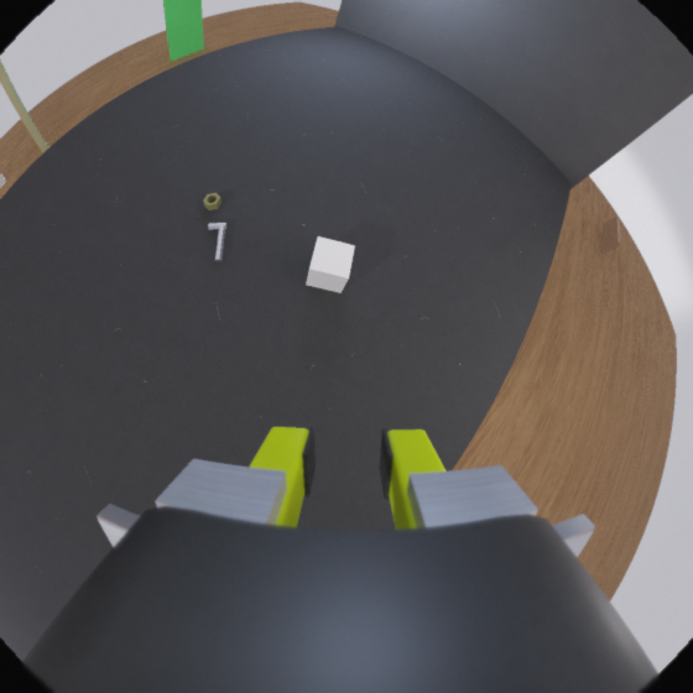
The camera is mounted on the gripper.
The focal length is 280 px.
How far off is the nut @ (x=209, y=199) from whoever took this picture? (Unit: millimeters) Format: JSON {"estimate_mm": 239}
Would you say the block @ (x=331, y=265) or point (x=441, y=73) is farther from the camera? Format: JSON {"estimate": "point (x=441, y=73)"}
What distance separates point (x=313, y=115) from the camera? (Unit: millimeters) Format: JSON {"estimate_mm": 300}
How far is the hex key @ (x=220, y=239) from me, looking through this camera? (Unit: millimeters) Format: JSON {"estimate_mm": 231}
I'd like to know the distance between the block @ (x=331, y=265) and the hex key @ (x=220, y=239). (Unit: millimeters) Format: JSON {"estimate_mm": 110}
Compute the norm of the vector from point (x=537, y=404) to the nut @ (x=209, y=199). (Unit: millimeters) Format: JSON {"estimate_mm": 1621}
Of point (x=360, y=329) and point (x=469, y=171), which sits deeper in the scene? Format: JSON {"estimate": "point (x=469, y=171)"}
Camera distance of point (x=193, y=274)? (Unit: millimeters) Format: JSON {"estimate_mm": 225}
